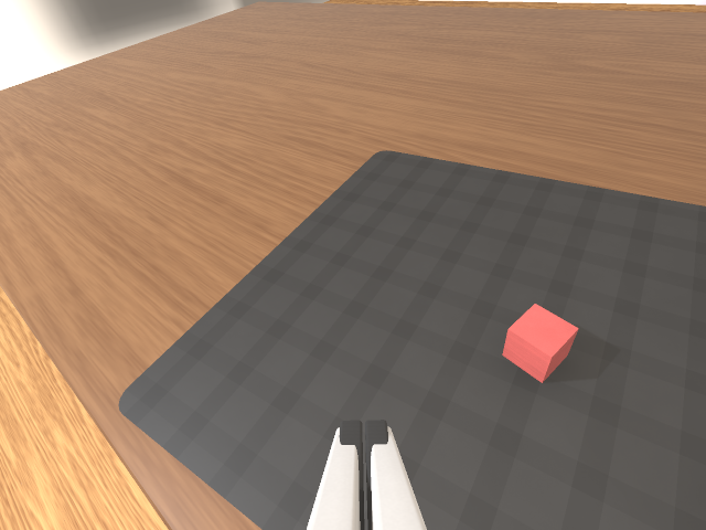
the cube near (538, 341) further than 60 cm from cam No.
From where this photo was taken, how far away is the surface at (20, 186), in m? Around 0.630 m.
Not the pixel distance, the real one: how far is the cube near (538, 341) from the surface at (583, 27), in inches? Around 33.4 in.
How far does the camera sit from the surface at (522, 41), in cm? Around 80.6 cm.
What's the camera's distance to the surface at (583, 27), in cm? Around 82.0 cm.
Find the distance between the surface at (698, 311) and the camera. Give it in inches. Around 12.0 in.
